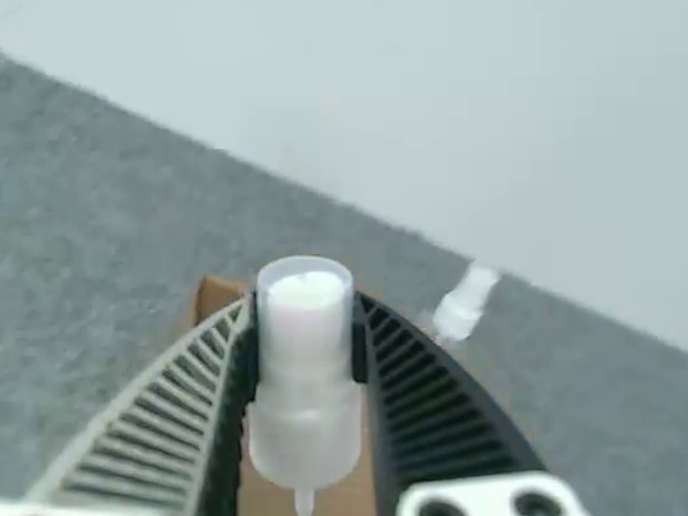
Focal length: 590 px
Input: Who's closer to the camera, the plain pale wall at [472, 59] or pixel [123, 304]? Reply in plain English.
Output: For the plain pale wall at [472, 59] versus pixel [123, 304], closer to the camera is pixel [123, 304].
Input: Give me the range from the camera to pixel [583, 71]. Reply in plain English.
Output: The camera's distance to pixel [583, 71] comes out to 0.446m.
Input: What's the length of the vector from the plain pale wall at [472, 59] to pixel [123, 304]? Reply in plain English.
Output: The actual distance between the plain pale wall at [472, 59] and pixel [123, 304] is close to 0.305m.
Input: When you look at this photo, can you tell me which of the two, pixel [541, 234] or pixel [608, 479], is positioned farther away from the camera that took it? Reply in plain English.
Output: Checking pixel [541, 234] against pixel [608, 479], the farther from the camera turns out to be pixel [541, 234].
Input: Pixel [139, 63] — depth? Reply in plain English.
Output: In this image, the depth of pixel [139, 63] is roughly 0.483m.
